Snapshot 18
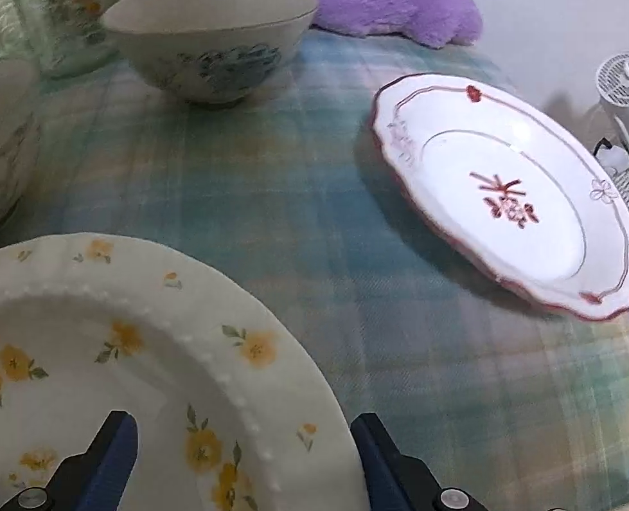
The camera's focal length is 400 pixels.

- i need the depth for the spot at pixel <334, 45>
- Depth: 308 millimetres.
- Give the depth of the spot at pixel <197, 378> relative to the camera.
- Depth: 101 millimetres.
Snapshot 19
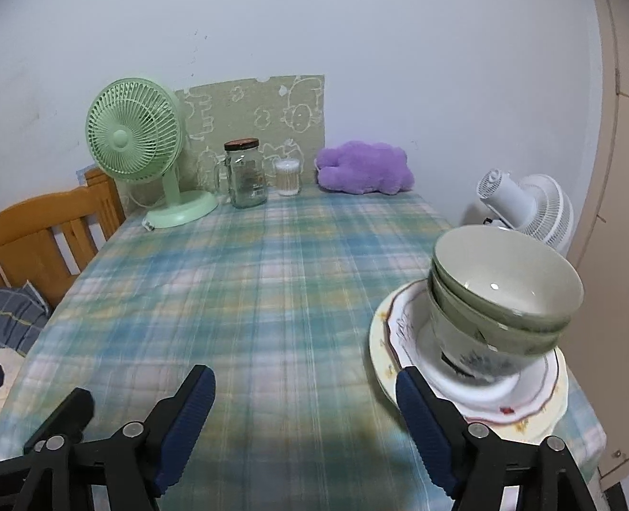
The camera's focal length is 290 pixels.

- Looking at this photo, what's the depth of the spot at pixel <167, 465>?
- Approximately 57 millimetres.
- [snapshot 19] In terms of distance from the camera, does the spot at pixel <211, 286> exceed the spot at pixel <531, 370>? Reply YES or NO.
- YES
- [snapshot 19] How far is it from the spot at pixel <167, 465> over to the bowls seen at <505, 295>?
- approx 262 millimetres
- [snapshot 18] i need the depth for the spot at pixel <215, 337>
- Estimated at 104 millimetres.
